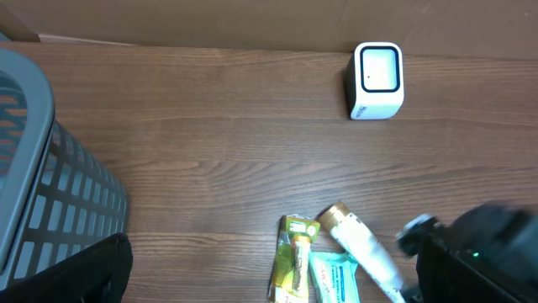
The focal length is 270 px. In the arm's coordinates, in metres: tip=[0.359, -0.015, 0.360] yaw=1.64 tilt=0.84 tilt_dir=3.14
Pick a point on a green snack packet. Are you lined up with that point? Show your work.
Green snack packet: at (299, 228)
Going straight down, the gripper lands at: (252, 258)
Offset right in the picture ~ 0.072 m
Offset up in the picture ~ 0.045 m
Picture right, in the arm's axes = (cos(yaw), sin(yaw)) = (cos(1.64), sin(1.64)) = (-0.069, 0.998)
Picture up, in the arm's axes = (-sin(yaw), cos(yaw)) = (-0.998, -0.069)
Move = offset right * picture right + offset up * picture up = 0.072 * (-0.069, 0.998) + 0.045 * (-0.998, -0.069) = (-0.050, 0.069) m
Goal = tip + move = (0.359, -0.015) + (-0.050, 0.069) = (0.309, 0.054) m
Length of the move = sqrt((-0.050)**2 + 0.069**2) = 0.085 m
Lined up (within 0.02 m)? 0.085 >= 0.02, so no
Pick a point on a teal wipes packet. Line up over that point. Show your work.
Teal wipes packet: at (333, 266)
Going straight down, the gripper lands at: (252, 258)
Offset right in the picture ~ 0.124 m
Offset up in the picture ~ -0.011 m
Picture right, in the arm's axes = (cos(yaw), sin(yaw)) = (cos(1.64), sin(1.64)) = (-0.069, 0.998)
Picture up, in the arm's axes = (-sin(yaw), cos(yaw)) = (-0.998, -0.069)
Move = offset right * picture right + offset up * picture up = 0.124 * (-0.069, 0.998) + (-0.011) * (-0.998, -0.069) = (0.002, 0.125) m
Goal = tip + move = (0.359, -0.015) + (0.002, 0.125) = (0.361, 0.110) m
Length of the move = sqrt(0.002**2 + 0.125**2) = 0.125 m
Lined up before the move (within 0.02 m)? 0.125 >= 0.02, so no
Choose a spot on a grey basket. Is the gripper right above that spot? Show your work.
Grey basket: at (64, 204)
Going straight down, the gripper lands at: (252, 258)
Offset right in the picture ~ -0.183 m
Offset up in the picture ~ 0.044 m
Picture right, in the arm's axes = (cos(yaw), sin(yaw)) = (cos(1.64), sin(1.64)) = (-0.069, 0.998)
Picture up, in the arm's axes = (-sin(yaw), cos(yaw)) = (-0.998, -0.069)
Move = offset right * picture right + offset up * picture up = -0.183 * (-0.069, 0.998) + 0.044 * (-0.998, -0.069) = (-0.031, -0.186) m
Goal = tip + move = (0.359, -0.015) + (-0.031, -0.186) = (0.328, -0.201) m
Length of the move = sqrt((-0.031)**2 + (-0.186)**2) = 0.189 m
Lined up (within 0.02 m)? 0.189 >= 0.02, so no
